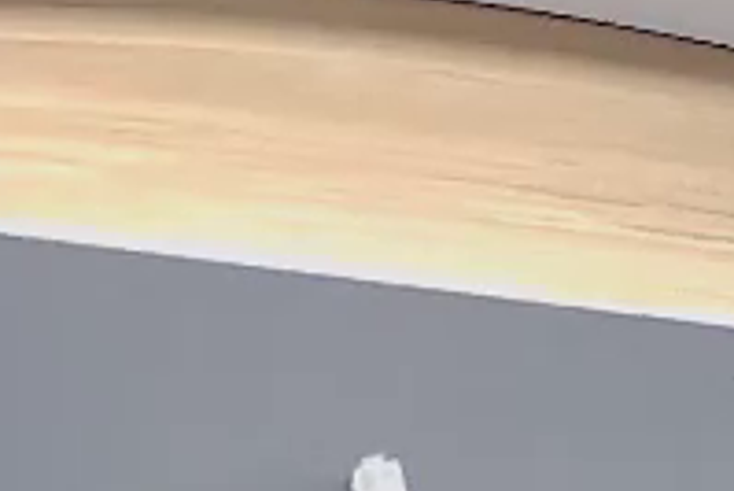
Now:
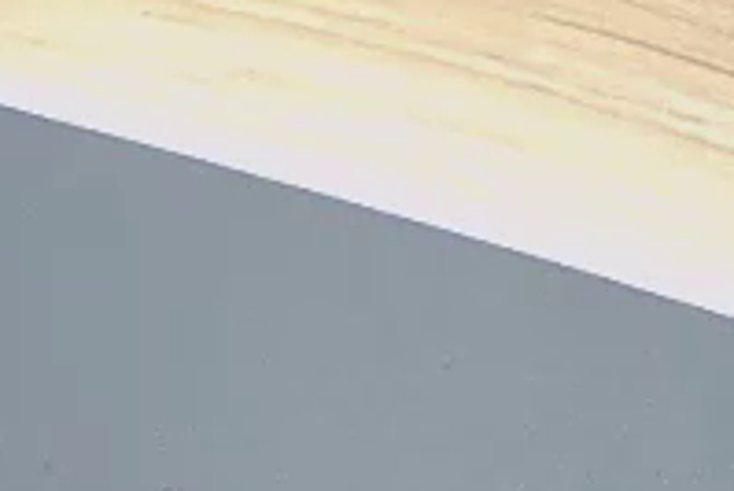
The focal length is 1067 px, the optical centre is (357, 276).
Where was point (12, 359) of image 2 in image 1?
[185, 373]
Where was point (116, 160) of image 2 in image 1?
[218, 273]
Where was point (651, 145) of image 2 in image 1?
[475, 229]
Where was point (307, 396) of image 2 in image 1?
[334, 364]
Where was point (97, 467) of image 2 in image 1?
[240, 413]
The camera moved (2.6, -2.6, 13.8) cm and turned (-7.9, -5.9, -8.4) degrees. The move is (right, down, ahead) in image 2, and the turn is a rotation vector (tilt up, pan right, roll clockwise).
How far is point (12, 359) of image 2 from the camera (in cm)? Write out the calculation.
Match in image 1: (185, 373)
Lens distortion: too large to triangulate
Depth ≈ 12.1 cm
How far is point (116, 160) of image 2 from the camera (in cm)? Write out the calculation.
Match in image 1: (218, 273)
Lens distortion: too large to triangulate
Depth ≈ 13.0 cm
